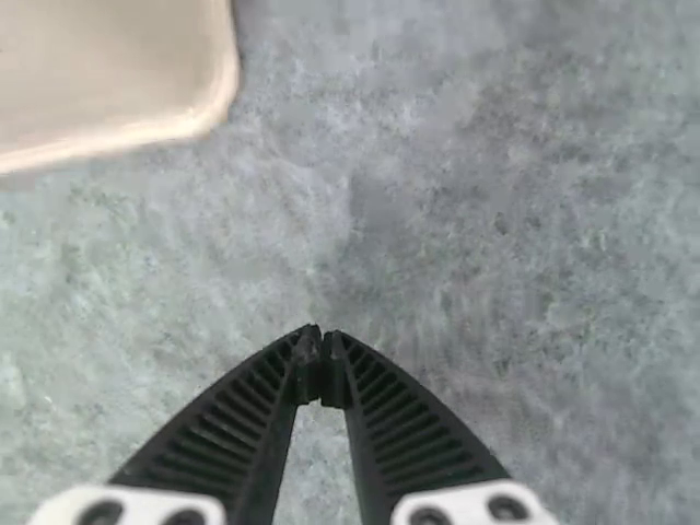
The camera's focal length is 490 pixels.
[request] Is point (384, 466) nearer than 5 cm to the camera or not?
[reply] No.
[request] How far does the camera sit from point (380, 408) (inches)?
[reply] 4 in.
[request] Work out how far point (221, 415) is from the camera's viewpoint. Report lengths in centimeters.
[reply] 9 cm.
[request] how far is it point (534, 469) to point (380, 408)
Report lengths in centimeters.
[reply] 6 cm.
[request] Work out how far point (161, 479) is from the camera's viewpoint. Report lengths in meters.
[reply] 0.08 m.
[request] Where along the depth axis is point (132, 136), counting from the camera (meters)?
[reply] 0.14 m.
